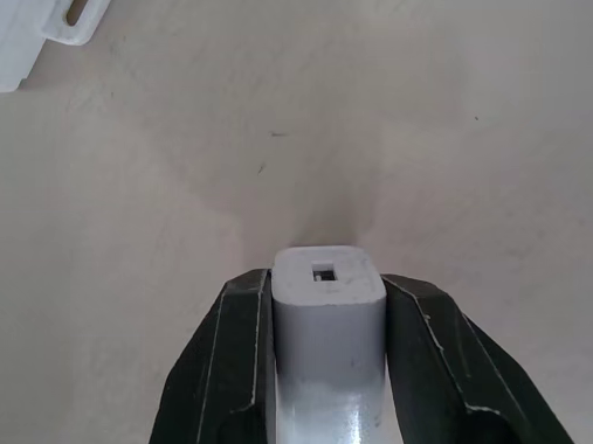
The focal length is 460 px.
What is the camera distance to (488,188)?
4.26 inches

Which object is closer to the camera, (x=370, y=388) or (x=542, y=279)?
(x=370, y=388)

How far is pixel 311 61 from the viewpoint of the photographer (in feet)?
0.344

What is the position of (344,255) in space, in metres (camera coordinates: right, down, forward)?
(0.010, 0.007, 0.096)

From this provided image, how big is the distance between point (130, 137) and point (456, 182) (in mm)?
79

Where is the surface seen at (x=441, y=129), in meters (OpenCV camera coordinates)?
(0.033, -0.021, 0.106)

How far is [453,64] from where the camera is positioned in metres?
0.102

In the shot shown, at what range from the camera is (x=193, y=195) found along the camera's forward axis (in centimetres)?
11.6

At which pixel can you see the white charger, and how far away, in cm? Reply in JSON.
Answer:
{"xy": [328, 313], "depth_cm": 8.2}

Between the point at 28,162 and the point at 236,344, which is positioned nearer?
the point at 236,344

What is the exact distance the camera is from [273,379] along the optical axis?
0.243 feet

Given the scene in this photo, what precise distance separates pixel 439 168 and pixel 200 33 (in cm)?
6.3

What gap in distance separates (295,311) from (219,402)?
0.083 ft

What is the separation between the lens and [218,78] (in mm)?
108

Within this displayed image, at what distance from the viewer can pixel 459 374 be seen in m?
0.064

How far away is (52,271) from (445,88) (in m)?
0.112

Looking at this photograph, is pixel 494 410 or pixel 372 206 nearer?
pixel 494 410

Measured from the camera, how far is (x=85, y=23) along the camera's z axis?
105 millimetres
